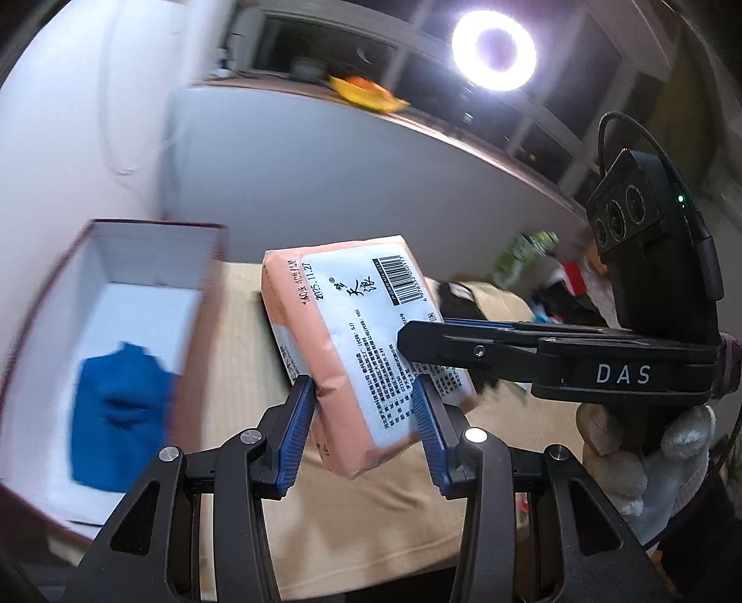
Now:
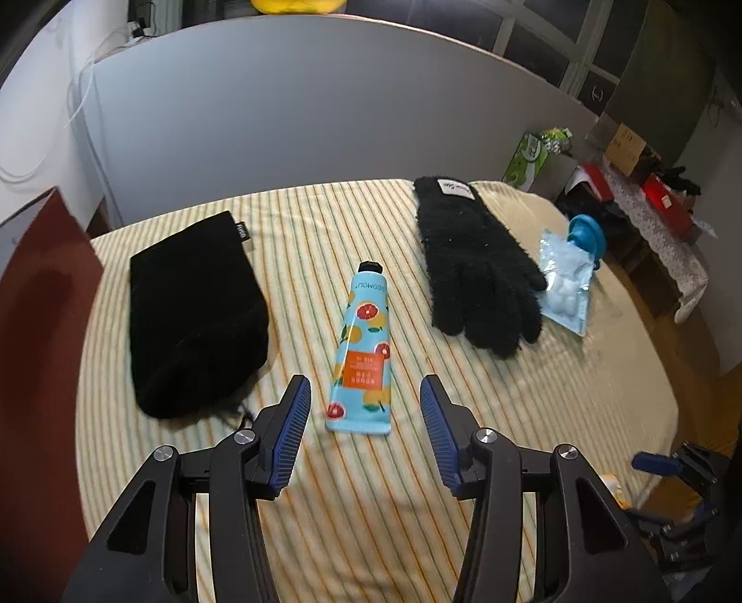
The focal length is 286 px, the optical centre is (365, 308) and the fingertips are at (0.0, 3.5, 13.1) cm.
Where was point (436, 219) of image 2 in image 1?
[449, 312]
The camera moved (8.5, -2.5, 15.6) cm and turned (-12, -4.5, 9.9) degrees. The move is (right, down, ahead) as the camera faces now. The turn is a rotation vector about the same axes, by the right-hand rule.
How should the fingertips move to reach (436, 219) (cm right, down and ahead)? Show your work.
Same point in image 1: (449, 312)
Lens distortion: small
Without the rotation = (449, 312) rotated by (12, 4.5, -9.9) degrees = (471, 233)
Parallax in x = 471 - 436 = 35 px
Pixels from centre = 471 - 365 = 106 px
Depth = (focal length × move right - pixels from centre × move ahead) / parallax = (286 × 8.5 - 106 × 15.6) / 35 = (2431 - 1653.6) / 35 = 777.4 / 35 = 22.2 cm
Right of the camera ≈ 5.8 cm
Down from the camera ≈ -7.4 cm
From the fingertips = (right, down, depth) - fingertips = (5.8, -7.4, 22.2) - (0.0, 3.5, 13.1) = (5.8, -10.9, 9.1) cm
Between the fingers? no
